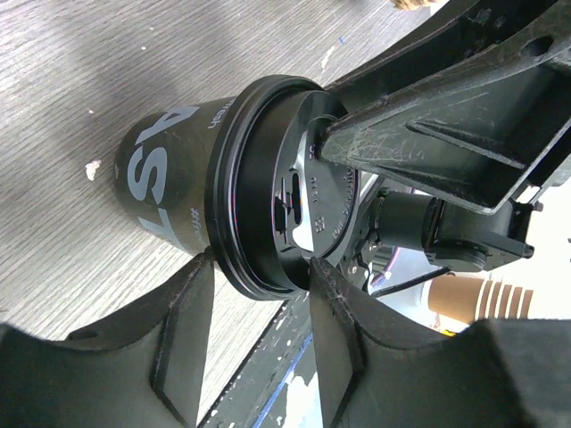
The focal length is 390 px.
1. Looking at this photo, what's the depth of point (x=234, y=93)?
25.2 cm
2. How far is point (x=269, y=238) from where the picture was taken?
12.2 cm
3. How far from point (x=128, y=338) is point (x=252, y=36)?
23.8 cm
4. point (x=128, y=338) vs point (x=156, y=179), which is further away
point (x=156, y=179)
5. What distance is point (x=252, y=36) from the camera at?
25.9 cm
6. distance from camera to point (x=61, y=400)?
4.1 cm
